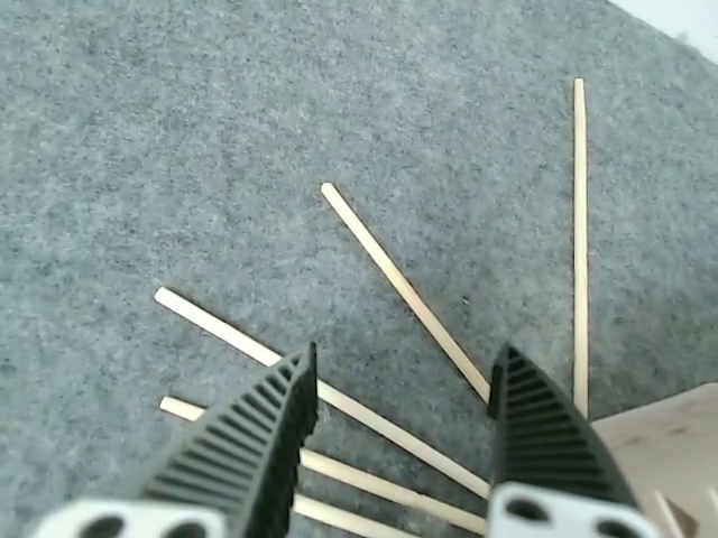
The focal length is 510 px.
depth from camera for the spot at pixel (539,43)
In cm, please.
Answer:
~32.0 centimeters
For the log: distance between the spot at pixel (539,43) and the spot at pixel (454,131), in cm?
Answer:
~9.7 centimeters
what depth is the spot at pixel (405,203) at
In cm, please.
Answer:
~26.1 centimeters
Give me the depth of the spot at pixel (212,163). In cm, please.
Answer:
~23.9 centimeters
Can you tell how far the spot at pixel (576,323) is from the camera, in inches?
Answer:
~10.7 inches
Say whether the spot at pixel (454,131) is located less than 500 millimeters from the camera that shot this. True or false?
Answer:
true
